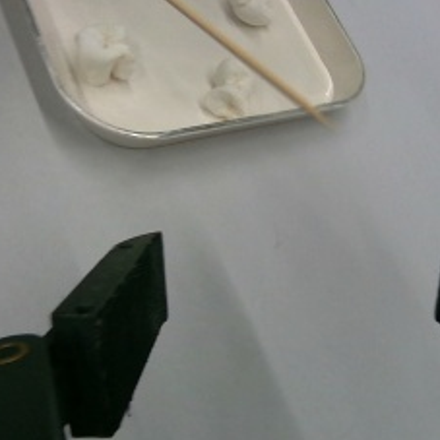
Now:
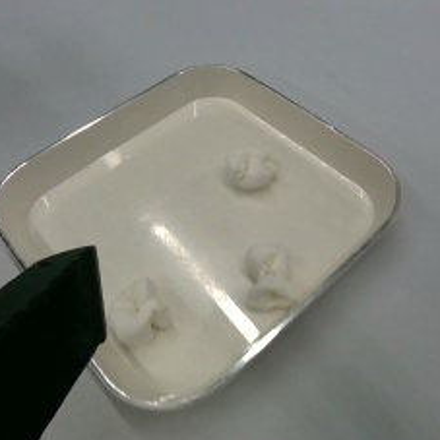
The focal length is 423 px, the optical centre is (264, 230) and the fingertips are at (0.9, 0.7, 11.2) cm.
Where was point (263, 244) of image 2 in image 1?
[239, 62]
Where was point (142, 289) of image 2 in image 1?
[120, 30]
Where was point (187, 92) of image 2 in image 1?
out of view
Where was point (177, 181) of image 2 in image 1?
out of view
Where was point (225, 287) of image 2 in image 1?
[186, 81]
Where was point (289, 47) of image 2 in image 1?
out of view
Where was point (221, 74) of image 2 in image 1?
out of view
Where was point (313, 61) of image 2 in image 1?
out of view
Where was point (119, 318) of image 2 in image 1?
[87, 39]
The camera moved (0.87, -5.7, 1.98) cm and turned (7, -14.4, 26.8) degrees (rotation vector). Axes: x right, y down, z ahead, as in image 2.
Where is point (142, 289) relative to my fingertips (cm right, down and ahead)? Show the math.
In image 1: (120, 30)
Lens distortion: small
With the camera's turn undone = (120, 30) rotated by (-7, 14.4, -26.8) degrees = (177, 153)
Shift in y = 153 − 289 = -136 px
Pixels from centre = 153 − 230 = -77 px
Depth = (focal length × move down − pixels from centre × move ahead) / shift = (423 × (-5.7) − (-77) × 1.98) / (-136) = (-2411.1 − (-152.46)) / (-136) = -2258.64 / (-136) = 16.6 cm
Right of the camera = (x − centre x) × depth / focal length = (142 − 264) × 16.6 / 423 = -4.8 cm
Down from the camera = (y − centre y) × depth / focal length = (289 − 230) × 16.6 / 423 = 2.3 cm
Offset = (right, down, depth) − fingertips = (-4.8, 2.3, 16.6) − (0.9, 0.7, 11.2) = (-5.7, 1.6, 5.4) cm
Between the fingers? no
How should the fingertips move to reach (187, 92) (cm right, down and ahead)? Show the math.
In image 1: out of view, so can't triangulate
Depth by eye ≈ 24.8 cm
Right of the camera = (x − centre x) × depth / focal length = (187 − 264) × 24.8 / 423 = -4.5 cm
Down from the camera = (y − centre y) × depth / focal length = (92 − 230) × 24.8 / 423 = -8.1 cm
Offset = (right, down, depth) − fingertips = (-4.5, -8.1, 24.8) − (0.9, 0.7, 11.2) = (-5.4, -8.8, 13.6) cm
Between the fingers? no
